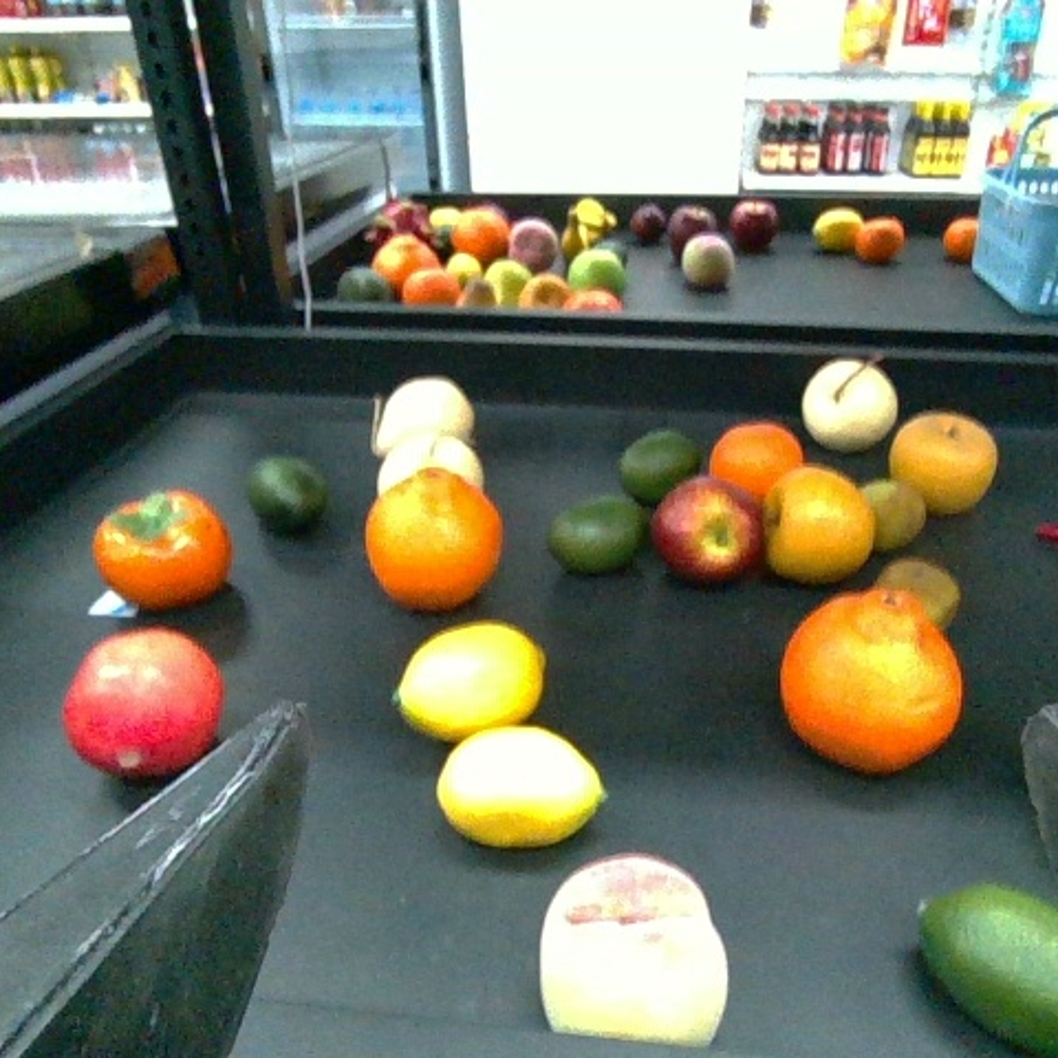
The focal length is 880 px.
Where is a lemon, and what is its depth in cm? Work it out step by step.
Location: (519, 785)
Endpoints: (437, 786), (602, 786)
Size in pixels = 602 − 437 = 165 px
Physical size ≈ 8.6 cm
Distance = focal length × physical size / size in pixels = 880 × 8.6 / 165 = 45.9 cm
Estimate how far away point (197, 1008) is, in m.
0.08
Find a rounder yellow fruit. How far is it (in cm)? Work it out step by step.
Location: (468, 679)
Endpoints: (398, 702), (545, 657)
Size in pixels = √((545 − 398)² + (702 − 657)²) = 154 px
Physical size ≈ 9.5 cm
Distance = focal length × physical size / size in pixels = 880 × 9.5 / 154 = 54.3 cm
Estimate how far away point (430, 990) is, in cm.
39.5
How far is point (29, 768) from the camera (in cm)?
51.7
